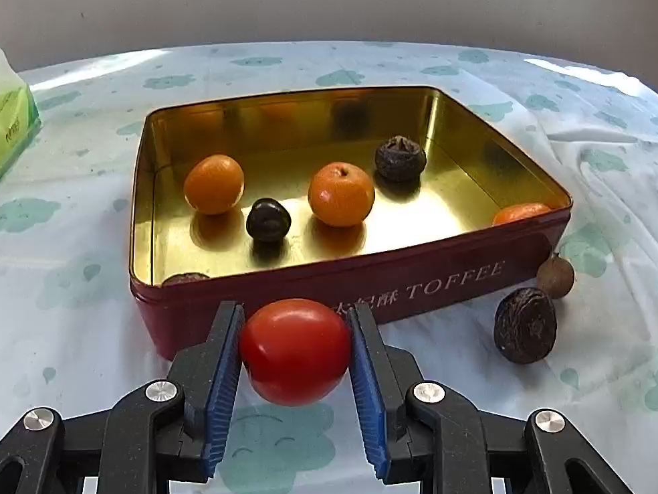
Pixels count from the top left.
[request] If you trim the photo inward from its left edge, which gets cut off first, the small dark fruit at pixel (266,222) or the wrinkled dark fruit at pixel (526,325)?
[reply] The small dark fruit
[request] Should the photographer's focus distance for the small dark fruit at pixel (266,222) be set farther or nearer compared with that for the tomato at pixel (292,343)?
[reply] Farther
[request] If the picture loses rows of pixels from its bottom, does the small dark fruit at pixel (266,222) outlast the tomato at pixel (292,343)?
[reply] Yes
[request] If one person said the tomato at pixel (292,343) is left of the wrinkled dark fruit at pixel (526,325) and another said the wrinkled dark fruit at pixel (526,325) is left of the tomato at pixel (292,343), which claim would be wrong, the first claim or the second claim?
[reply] The second claim
